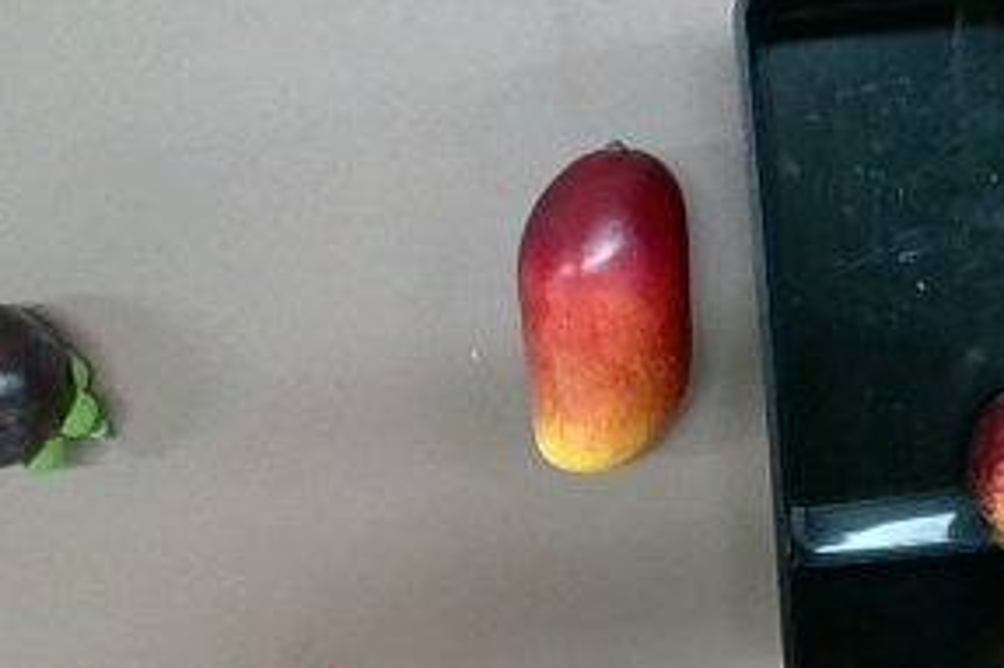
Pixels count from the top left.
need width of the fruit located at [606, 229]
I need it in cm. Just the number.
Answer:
5.9
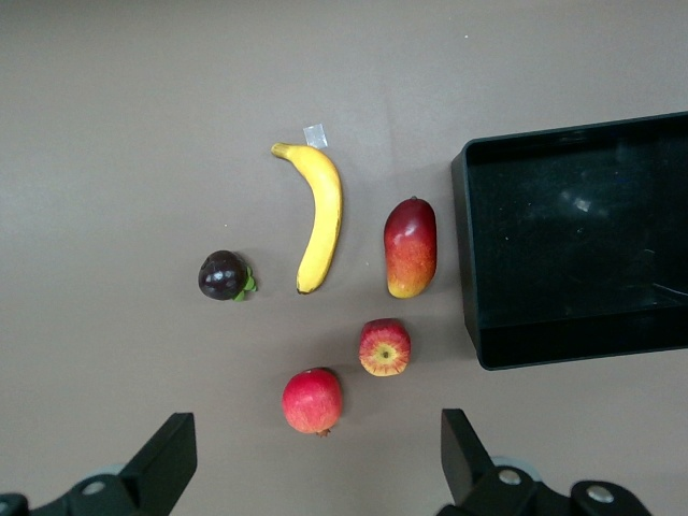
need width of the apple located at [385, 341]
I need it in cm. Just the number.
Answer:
6.1
